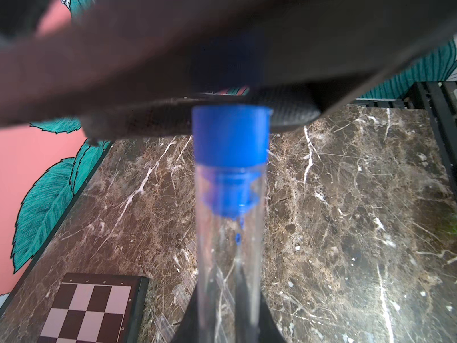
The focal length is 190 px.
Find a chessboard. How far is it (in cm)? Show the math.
Position in the image: (95, 313)
Edge pixels: (51, 307), (142, 311)
Apparent size = sqrt((142 - 51)^2 + (311 - 307)^2) = 91 px
Physical size ≈ 14.7 cm
Depth = focal length * physical size / apparent size = 190 * 14.7 / 91 = 30.7 cm
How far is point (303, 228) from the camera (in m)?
0.33
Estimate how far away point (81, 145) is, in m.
0.48
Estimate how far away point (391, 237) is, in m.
0.30
